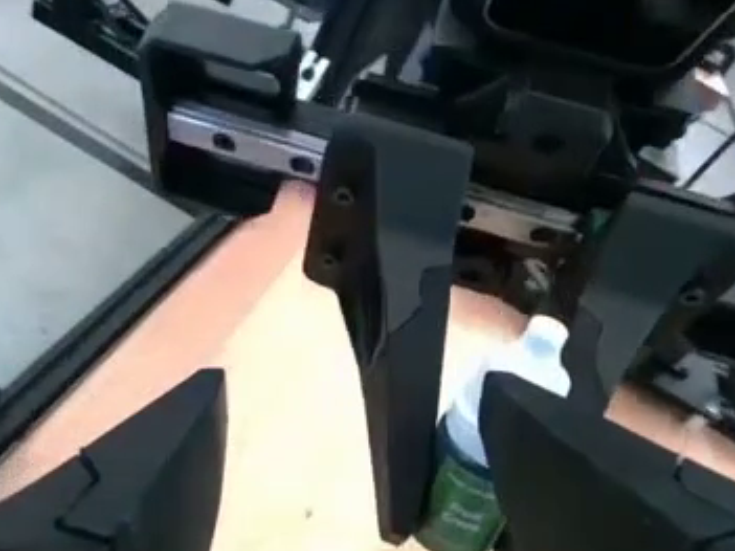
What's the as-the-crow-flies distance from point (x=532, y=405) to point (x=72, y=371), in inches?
13.1 in.
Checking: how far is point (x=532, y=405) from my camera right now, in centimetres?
9.4 cm.
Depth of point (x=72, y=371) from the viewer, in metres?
0.367 m.
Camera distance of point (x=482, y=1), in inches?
5.7 in.
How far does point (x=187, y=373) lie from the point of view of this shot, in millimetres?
406 mm.
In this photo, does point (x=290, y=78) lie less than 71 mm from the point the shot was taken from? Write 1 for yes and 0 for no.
0
